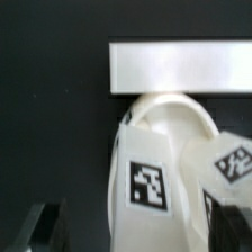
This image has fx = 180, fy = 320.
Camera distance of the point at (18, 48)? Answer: Approximately 0.161 m
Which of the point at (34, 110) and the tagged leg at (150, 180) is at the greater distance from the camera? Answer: The point at (34, 110)
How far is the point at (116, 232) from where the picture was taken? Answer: Approximately 0.083 m
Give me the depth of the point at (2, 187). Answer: Approximately 0.176 m
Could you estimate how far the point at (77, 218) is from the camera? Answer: Approximately 0.182 m
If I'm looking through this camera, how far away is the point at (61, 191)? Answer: Approximately 0.178 m
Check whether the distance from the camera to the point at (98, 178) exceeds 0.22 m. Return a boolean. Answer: False
